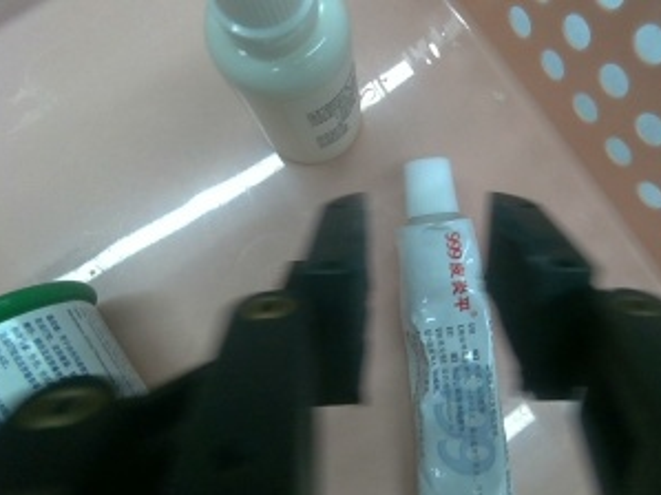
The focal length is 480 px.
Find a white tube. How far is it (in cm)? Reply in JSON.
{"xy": [447, 332], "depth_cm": 12.2}
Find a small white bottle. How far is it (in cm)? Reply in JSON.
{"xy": [288, 71], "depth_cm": 9.8}
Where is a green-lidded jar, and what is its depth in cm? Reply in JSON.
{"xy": [18, 341], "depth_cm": 10.6}
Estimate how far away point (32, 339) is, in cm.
10.8
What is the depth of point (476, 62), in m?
0.153
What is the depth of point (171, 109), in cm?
14.8
